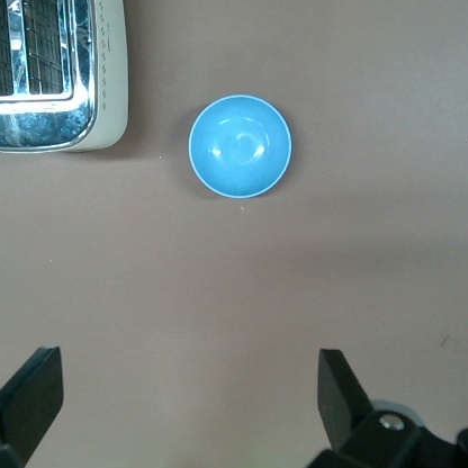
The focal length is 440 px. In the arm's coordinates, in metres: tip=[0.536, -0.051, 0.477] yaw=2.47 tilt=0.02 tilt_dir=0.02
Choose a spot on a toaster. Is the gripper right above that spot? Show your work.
Toaster: at (32, 3)
Going straight down, the gripper lands at: (216, 219)
Offset right in the image ≈ -0.187 m
Offset up in the image ≈ 0.253 m
Image right, in the arm's axes = (cos(yaw), sin(yaw)) = (cos(2.47), sin(2.47)) = (-0.783, 0.622)
Image up, in the arm's axes = (-sin(yaw), cos(yaw)) = (-0.622, -0.783)
Move = offset right · image right + offset up · image up = -0.187 · (-0.783, 0.622) + 0.253 · (-0.622, -0.783) = (-0.011, -0.314) m
Goal = tip + move = (0.536, -0.051) + (-0.011, -0.314) = (0.525, -0.365) m
Length of the move = √((-0.011)² + (-0.314)²) = 0.314 m
Lined up (within 0.02 m)? 0.314 ≥ 0.02, so no
